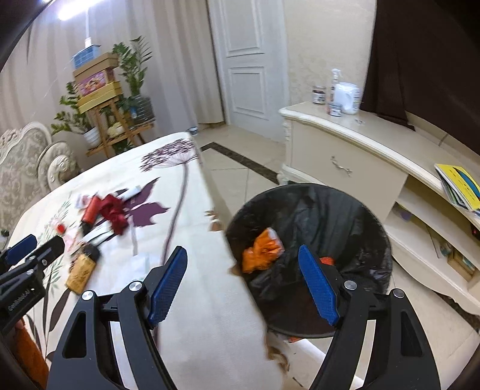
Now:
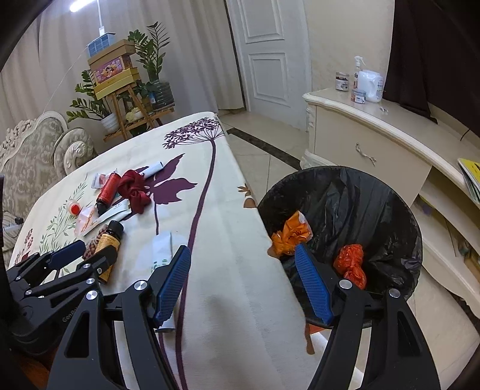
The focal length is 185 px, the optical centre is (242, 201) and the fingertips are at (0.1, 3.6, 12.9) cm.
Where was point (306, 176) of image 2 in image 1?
[275, 195]
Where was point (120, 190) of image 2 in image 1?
[102, 213]
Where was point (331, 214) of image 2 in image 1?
[300, 229]
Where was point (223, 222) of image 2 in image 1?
[190, 245]
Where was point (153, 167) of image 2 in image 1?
[131, 191]
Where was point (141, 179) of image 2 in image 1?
[120, 203]
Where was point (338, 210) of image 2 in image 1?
[308, 226]
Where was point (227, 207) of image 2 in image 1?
[195, 231]
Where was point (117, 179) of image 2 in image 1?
[98, 201]
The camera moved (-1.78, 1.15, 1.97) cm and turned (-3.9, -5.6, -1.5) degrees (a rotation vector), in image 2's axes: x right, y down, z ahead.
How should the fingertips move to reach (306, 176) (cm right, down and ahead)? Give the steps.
Same point in image 1: (275, 195)
Lens distortion: too large to triangulate
Depth by eye ≈ 31.4 cm
Right of the camera ≈ 11.4 cm
Down from the camera ≈ -4.5 cm
From the fingertips = (right, down, depth) - fingertips = (11.4, -4.5, 31.4) - (0.1, 3.6, 12.9) = (11.3, -8.1, 18.5) cm
If I closed now, would that point be between the fingertips? no
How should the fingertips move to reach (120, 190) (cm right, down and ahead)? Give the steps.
Same point in image 1: (102, 213)
Lens distortion: too large to triangulate
Depth by eye ≈ 20.2 cm
Right of the camera ≈ -15.8 cm
Down from the camera ≈ -1.4 cm
From the fingertips = (right, down, depth) - fingertips = (-15.8, -1.4, 20.2) - (0.1, 3.6, 12.9) = (-15.9, -5.0, 7.3) cm
If I closed now, would that point be between the fingertips? no
